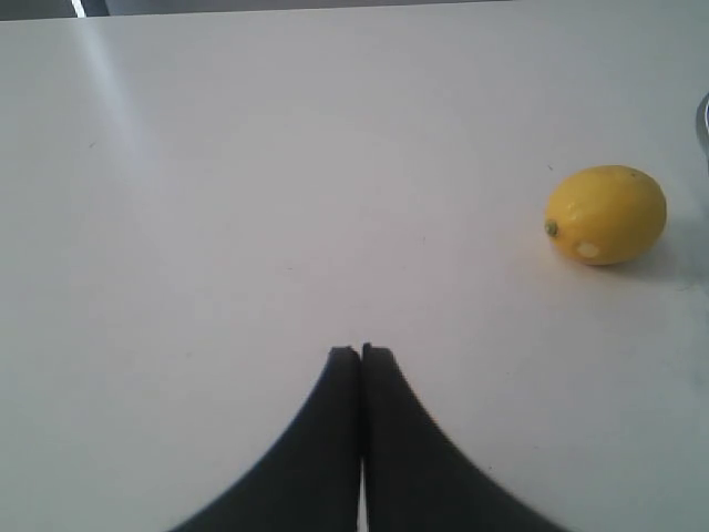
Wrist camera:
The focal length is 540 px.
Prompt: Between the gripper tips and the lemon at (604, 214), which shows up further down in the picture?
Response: the gripper tips

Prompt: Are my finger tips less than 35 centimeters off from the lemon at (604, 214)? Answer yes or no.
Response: yes

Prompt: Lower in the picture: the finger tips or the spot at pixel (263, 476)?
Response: the spot at pixel (263, 476)

